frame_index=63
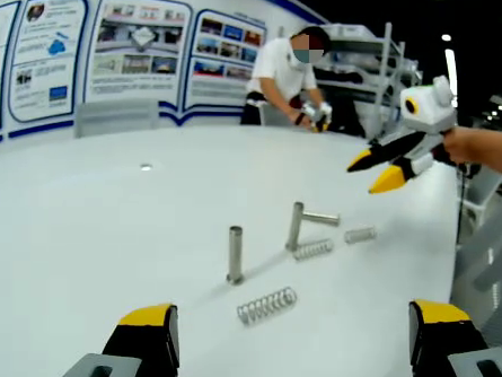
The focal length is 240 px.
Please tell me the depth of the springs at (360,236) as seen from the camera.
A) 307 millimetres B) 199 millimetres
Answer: A
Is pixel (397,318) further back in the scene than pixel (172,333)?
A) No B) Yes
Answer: B
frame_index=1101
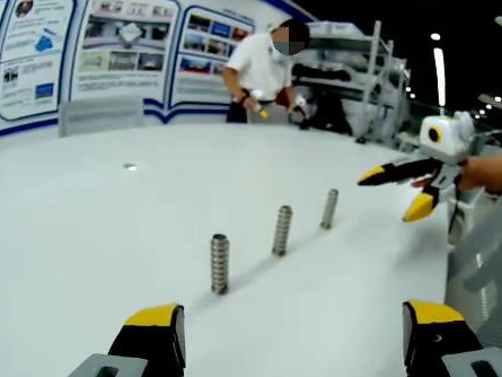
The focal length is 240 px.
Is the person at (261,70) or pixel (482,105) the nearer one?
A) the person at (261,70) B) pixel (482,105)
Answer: A
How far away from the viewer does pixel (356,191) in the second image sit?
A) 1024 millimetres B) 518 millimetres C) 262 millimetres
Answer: B
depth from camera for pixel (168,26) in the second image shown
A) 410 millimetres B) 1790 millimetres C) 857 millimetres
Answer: B
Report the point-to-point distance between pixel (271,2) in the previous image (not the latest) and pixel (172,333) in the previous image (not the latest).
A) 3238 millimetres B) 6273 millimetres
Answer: A
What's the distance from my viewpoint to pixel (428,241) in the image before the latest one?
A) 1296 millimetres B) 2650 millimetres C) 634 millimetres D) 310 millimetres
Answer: D
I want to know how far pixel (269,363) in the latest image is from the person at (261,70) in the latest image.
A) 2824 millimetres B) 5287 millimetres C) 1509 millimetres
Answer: C
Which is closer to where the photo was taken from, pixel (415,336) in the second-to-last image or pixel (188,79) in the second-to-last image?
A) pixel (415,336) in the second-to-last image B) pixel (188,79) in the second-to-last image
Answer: A
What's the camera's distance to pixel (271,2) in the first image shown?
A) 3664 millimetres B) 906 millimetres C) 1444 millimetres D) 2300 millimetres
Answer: D
